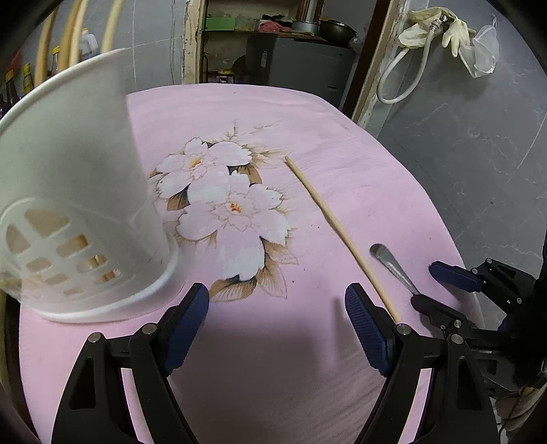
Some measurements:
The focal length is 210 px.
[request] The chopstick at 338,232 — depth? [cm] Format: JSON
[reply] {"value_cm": 17.2}
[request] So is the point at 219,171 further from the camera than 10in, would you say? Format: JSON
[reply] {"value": false}
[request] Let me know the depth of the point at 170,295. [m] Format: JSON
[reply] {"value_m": 0.113}
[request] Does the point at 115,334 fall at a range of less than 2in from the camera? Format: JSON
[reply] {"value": false}
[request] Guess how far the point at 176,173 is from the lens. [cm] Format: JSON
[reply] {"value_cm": 18.0}
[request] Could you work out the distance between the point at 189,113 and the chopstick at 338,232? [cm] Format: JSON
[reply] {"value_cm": 25.8}
